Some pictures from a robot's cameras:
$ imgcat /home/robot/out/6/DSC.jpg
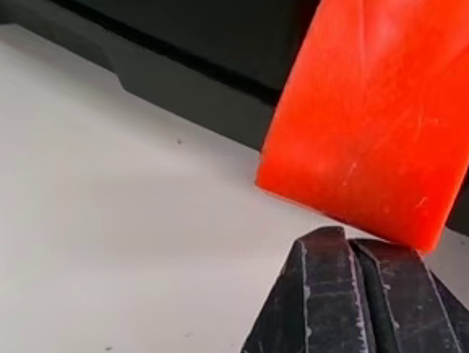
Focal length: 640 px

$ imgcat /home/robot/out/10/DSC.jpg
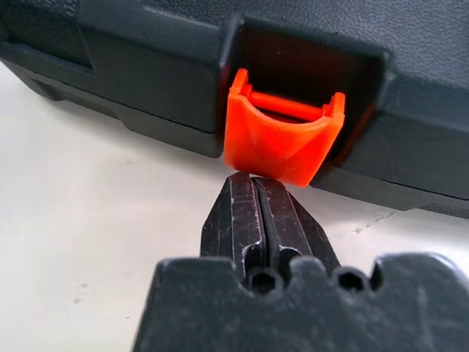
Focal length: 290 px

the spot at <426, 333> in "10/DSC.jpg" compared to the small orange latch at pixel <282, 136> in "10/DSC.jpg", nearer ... the spot at <426, 333> in "10/DSC.jpg"
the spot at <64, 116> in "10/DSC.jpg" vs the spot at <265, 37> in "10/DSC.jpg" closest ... the spot at <265, 37> in "10/DSC.jpg"
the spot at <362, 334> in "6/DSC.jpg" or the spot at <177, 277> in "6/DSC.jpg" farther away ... the spot at <177, 277> in "6/DSC.jpg"
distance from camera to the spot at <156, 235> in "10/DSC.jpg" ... 0.105 m
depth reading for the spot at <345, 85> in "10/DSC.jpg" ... 0.066 m
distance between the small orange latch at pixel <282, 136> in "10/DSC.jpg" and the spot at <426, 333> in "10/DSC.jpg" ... 0.043 m
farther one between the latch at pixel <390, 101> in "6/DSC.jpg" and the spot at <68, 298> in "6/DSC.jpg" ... the spot at <68, 298> in "6/DSC.jpg"
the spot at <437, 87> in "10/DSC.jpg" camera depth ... 0.057 m
